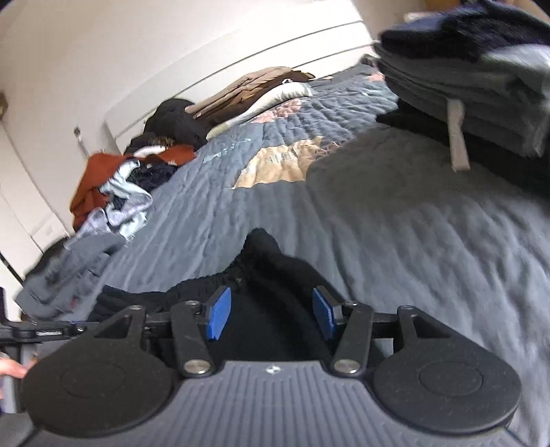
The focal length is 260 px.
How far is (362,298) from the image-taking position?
0.199m

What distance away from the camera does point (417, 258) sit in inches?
7.74

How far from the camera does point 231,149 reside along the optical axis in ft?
2.484

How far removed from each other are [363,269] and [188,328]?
18.3 centimetres

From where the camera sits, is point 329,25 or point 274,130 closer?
point 274,130

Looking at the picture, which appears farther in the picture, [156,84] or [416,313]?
[156,84]

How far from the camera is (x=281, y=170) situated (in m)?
0.491

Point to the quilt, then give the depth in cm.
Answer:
(395, 224), 24.0 cm

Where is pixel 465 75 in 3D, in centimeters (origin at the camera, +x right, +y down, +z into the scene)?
(18.8, -15.1, 15.9)

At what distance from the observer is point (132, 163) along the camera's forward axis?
0.802m

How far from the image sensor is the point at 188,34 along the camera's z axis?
3.599 ft

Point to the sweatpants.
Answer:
(264, 261)

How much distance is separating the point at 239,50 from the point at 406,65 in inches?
48.33

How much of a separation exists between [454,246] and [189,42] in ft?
5.206

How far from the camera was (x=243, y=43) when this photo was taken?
1.123 m

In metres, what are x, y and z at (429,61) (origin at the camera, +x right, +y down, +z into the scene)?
(0.183, -0.198, 0.208)

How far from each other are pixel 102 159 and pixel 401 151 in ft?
3.229

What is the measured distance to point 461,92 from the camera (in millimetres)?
184

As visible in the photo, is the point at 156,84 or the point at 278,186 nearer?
the point at 278,186
